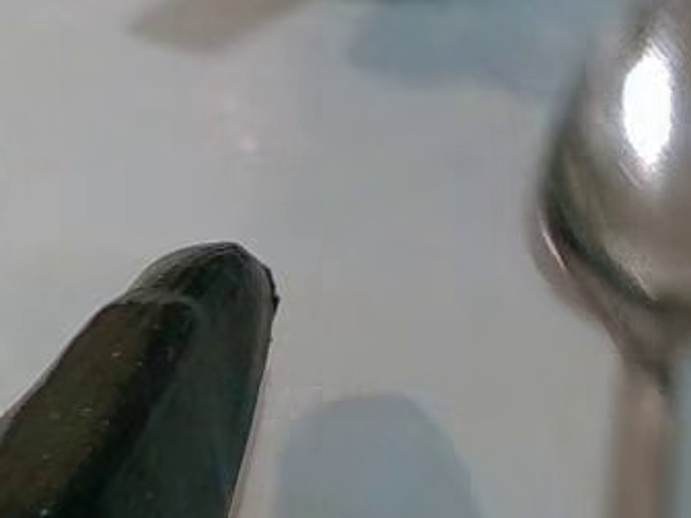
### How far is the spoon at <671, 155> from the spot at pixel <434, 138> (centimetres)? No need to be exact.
4 centimetres

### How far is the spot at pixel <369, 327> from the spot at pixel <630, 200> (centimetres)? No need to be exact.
4 centimetres

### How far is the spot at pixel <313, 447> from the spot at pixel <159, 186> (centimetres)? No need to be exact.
6 centimetres

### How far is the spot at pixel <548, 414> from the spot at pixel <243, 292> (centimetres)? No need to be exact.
4 centimetres

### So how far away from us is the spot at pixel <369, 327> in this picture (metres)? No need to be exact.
0.12 metres

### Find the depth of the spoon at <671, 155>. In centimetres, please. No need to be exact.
12 centimetres

